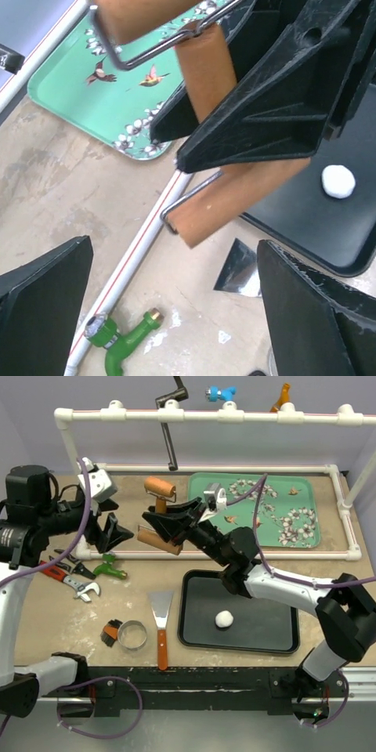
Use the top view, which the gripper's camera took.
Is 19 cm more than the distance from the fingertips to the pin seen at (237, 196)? yep
